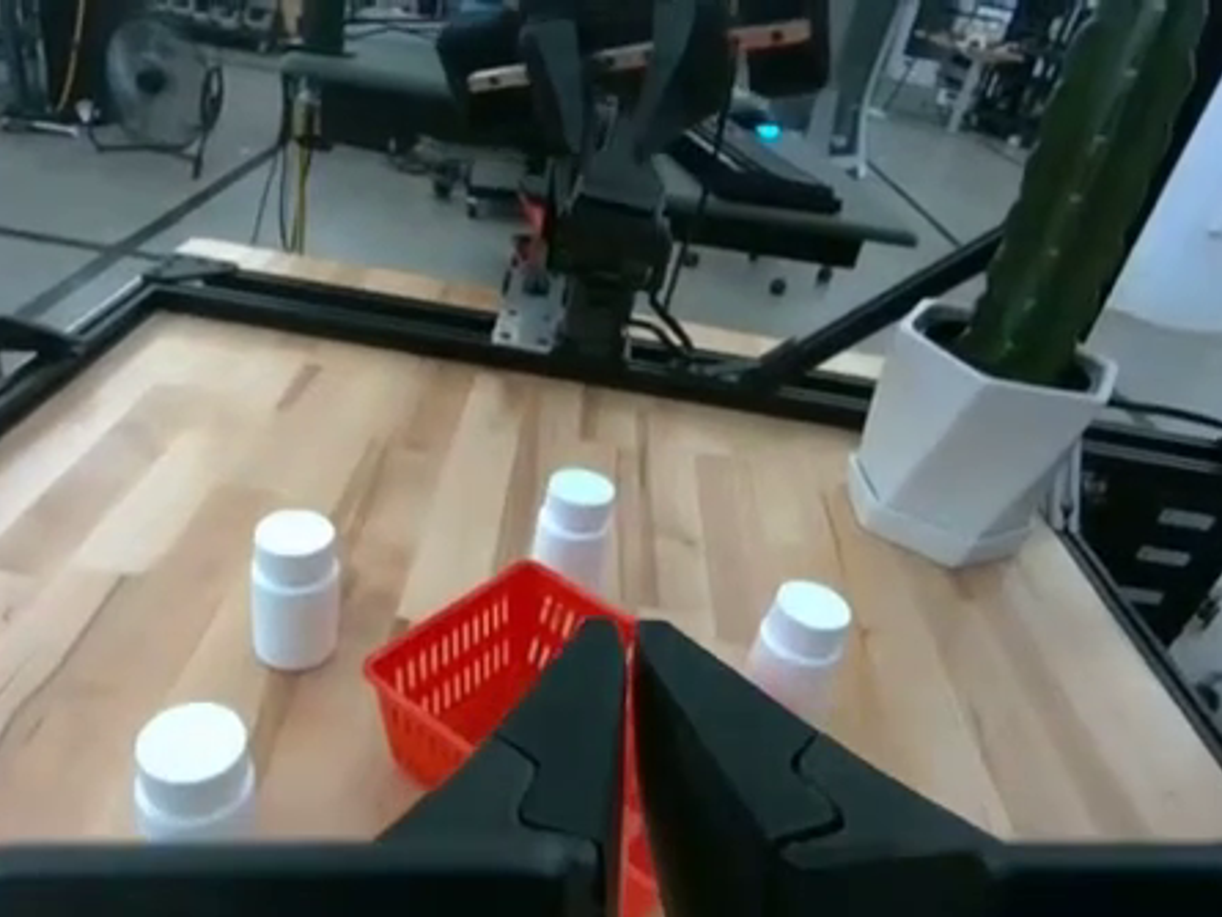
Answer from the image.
Would light from a torch held at the bottle at (295, 572) have to travel right or left across the picture to reach the cap at (805, 621)?
[A] right
[B] left
A
Suppose the bottle at (295, 572) gets bumped rightward in the photo. Does that move it toward the centre?
[A] no
[B] yes
B
Would a gripper starting at the left edge of the image have more or less risk of hitting the cap at (805, 621) than one at the right edge?
[A] less
[B] more
A
Would the white pot at (970, 435) be on the right or left hand side of a person facing the camera head-on?
[A] left
[B] right
A
